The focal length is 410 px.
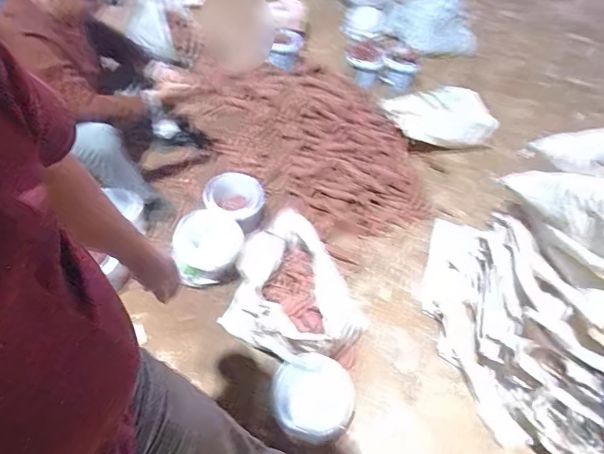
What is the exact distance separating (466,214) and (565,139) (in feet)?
2.316

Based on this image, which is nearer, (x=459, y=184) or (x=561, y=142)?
(x=561, y=142)

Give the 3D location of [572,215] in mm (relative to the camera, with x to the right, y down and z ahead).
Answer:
(598, -27, 886)

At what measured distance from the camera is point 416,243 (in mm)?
1687

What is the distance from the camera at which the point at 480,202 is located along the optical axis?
1794 millimetres

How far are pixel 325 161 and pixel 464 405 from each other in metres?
1.097

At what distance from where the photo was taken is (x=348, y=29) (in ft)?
8.278

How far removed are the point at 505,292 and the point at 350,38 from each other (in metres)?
1.954

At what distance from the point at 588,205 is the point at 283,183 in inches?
47.84

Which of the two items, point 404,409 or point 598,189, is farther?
point 404,409

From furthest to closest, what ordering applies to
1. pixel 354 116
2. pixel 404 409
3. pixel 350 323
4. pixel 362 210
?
pixel 354 116
pixel 362 210
pixel 350 323
pixel 404 409

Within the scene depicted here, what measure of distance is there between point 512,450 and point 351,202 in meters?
1.024

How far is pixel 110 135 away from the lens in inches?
55.19

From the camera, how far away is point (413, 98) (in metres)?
2.214

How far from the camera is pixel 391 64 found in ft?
7.701

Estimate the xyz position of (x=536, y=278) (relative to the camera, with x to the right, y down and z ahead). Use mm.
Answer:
(588, 130, 1008)

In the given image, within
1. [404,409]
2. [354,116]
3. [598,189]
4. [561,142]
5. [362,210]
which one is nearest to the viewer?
[598,189]

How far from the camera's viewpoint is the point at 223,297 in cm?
144.4

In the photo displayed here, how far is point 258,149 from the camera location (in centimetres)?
204.8

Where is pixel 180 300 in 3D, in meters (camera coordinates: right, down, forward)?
(-0.425, 0.258, 1.435)

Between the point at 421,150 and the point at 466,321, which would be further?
the point at 421,150

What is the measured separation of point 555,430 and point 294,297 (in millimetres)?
780

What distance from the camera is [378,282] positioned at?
1558 mm
